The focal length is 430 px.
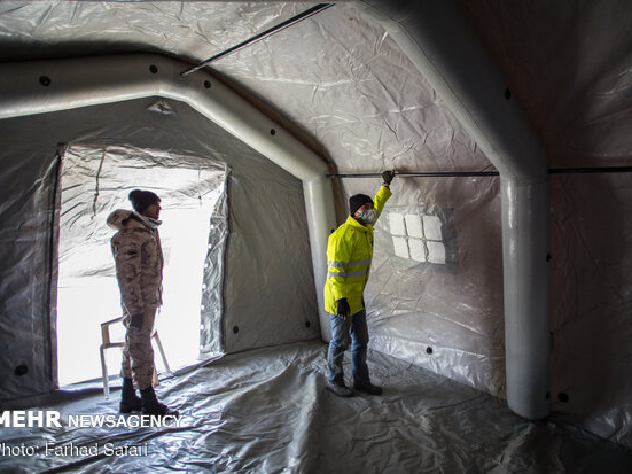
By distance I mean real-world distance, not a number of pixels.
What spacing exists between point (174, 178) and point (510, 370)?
9.14 ft

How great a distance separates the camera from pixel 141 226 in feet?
8.18

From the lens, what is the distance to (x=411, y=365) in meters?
3.24

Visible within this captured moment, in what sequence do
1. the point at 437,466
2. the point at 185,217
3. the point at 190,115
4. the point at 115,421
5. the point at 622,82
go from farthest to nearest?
the point at 185,217, the point at 190,115, the point at 115,421, the point at 437,466, the point at 622,82

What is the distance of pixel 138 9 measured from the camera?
2.15 m

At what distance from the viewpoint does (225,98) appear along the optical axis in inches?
119

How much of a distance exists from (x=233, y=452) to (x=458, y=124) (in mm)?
2131

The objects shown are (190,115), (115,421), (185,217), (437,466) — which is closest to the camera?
(437,466)

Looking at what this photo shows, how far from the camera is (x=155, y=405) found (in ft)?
8.50

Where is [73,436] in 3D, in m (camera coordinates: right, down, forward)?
(-1.33, 1.10, 2.40)

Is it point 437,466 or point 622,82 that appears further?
point 437,466

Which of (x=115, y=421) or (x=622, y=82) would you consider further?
(x=115, y=421)

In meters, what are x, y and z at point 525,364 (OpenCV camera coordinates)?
(1.14, 0.69, 2.33)

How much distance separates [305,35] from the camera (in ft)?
7.43

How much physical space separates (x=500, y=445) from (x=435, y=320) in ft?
3.15

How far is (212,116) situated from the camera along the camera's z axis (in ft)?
10.1

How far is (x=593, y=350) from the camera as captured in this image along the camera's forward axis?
2.23 metres

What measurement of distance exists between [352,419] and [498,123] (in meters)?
1.81

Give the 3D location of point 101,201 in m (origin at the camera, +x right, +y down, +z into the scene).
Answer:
(-1.65, -0.27, 3.35)

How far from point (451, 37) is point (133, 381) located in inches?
97.8

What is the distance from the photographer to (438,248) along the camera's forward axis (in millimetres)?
2890

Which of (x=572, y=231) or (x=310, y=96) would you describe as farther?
(x=310, y=96)

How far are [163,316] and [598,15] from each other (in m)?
3.82
